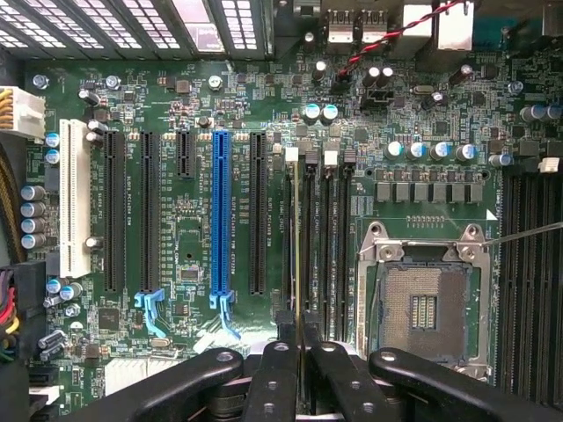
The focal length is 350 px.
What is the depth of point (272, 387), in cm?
8.3
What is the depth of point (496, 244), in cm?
19.8
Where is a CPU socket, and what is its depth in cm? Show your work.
Position in the image: (422, 304)
Edges: (358, 298), (489, 301)
Apparent size = sqrt((489 - 358)**2 + (301 - 298)**2) = 131 px
True size ~ 7.6 cm
Distance = focal length * true size / apparent size = 350 * 7.6 / 131 = 20.3 cm
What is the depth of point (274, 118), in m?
0.198
